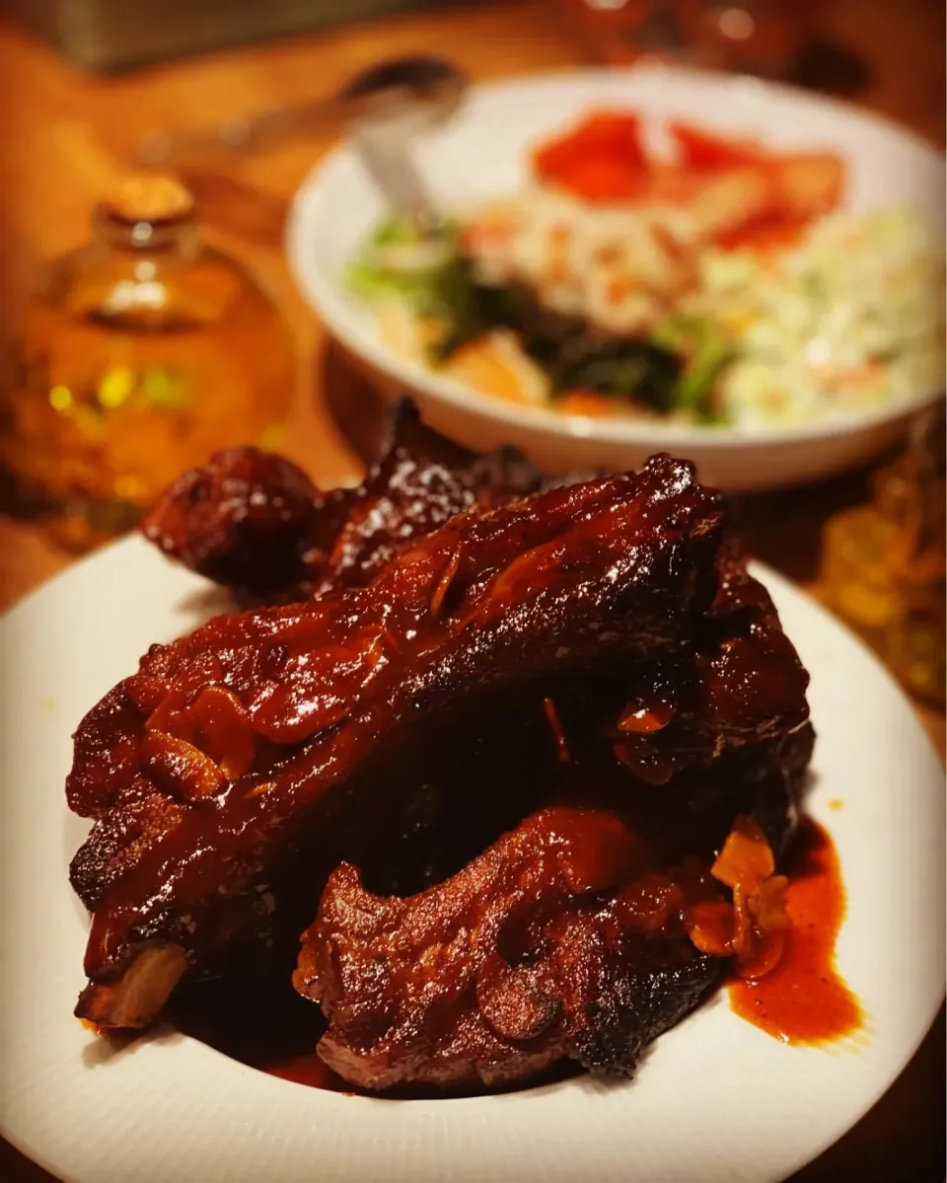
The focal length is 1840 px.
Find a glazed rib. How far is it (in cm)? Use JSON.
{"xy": [356, 702], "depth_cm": 35.1}
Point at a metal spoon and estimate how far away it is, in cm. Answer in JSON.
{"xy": [326, 114], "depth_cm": 65.1}
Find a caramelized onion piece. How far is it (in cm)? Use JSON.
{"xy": [180, 767], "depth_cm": 35.2}
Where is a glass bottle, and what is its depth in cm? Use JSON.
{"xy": [897, 564], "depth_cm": 46.8}
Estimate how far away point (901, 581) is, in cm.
46.7
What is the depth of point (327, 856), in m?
0.36
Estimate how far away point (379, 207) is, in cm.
61.8
